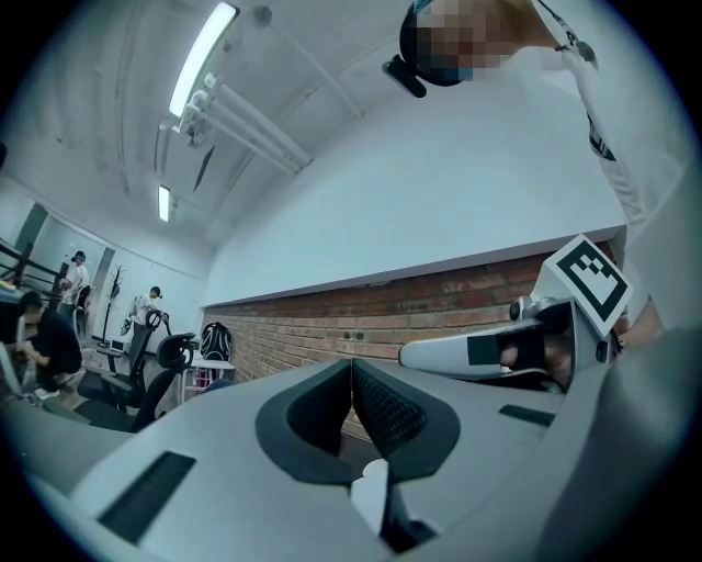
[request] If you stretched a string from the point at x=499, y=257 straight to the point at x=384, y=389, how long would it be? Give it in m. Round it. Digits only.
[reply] 0.6
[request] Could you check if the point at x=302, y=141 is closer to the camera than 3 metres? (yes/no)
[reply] yes
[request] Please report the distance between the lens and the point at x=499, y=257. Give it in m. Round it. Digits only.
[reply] 0.4
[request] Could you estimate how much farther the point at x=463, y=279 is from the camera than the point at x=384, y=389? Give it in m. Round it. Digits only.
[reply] 0.5
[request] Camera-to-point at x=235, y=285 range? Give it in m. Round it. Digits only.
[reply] 1.6
